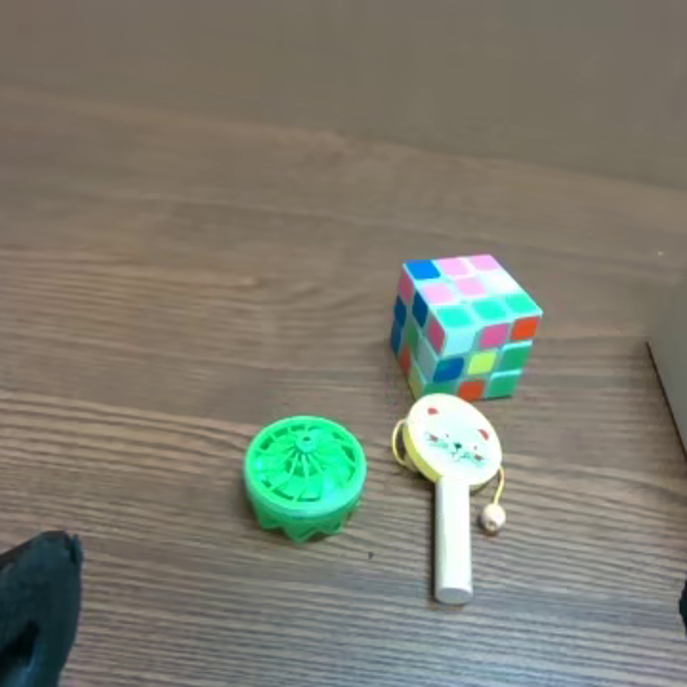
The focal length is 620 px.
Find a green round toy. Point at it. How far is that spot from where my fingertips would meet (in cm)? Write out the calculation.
Where the fingertips would meet: pixel (379, 565), depth ≈ 9.5 cm
Green round toy: pixel (304, 474), depth ≈ 26.1 cm
Forward = object depth - fingertip depth = 26.1 - 9.5 = 16.6 cm
Right of the fingertips ≈ -3.3 cm
Down from the fingertips ≈ 2.0 cm
Total distance = √(forward² + right² + down²) = √(16.6² + (-3.3)² + 2.0²) = 17.0 cm
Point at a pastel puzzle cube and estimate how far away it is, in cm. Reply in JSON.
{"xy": [464, 327], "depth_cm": 29.5}
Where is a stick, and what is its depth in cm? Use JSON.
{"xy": [453, 476], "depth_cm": 27.8}
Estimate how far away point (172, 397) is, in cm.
31.2
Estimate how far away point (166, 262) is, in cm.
39.7
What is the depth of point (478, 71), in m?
0.546
